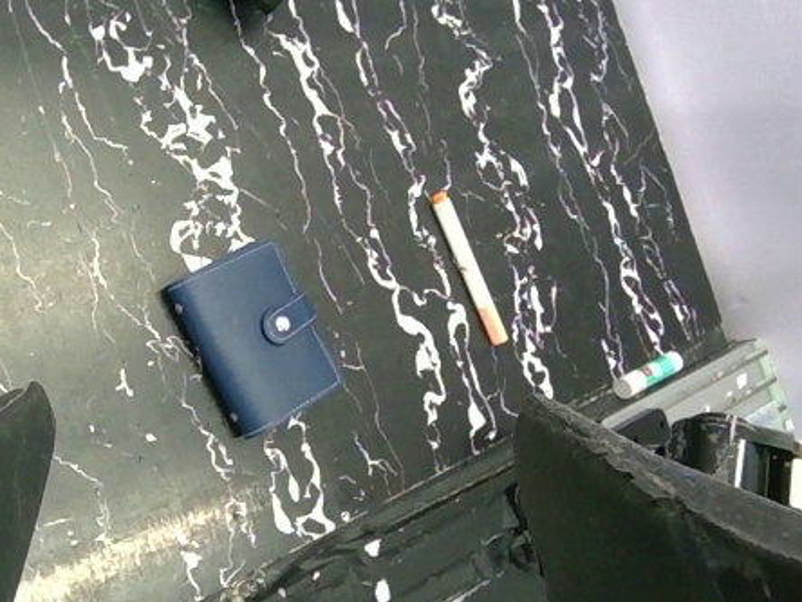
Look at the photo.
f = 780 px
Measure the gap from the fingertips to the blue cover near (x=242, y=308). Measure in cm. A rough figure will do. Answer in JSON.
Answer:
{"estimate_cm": 33}
